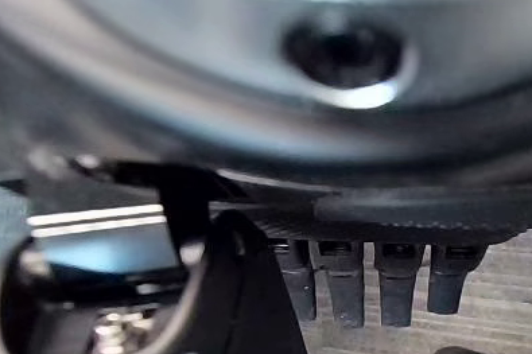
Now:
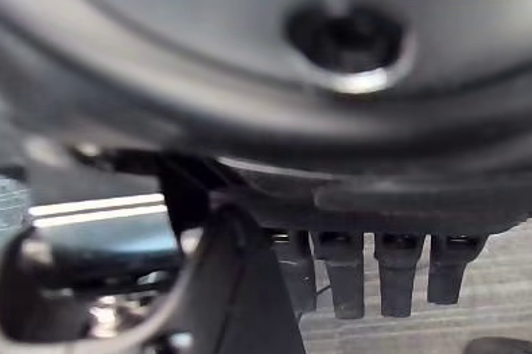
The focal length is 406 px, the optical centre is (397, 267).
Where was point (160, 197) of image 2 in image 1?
moved
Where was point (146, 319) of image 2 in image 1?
moved
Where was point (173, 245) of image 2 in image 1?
moved
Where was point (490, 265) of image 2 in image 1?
[476, 279]
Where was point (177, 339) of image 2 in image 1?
moved
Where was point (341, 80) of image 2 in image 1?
moved
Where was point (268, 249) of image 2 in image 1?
on the gripper
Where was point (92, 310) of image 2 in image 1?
moved
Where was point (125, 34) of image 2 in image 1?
moved
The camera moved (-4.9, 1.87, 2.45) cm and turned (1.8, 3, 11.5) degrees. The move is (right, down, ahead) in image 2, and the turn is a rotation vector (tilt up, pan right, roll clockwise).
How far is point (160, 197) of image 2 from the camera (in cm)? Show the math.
In image 1: it moved, so can't triangulate
Depth by eye ~ 5.5 cm
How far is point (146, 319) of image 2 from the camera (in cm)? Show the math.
In image 1: it moved, so can't triangulate
Depth by eye ~ 5.1 cm
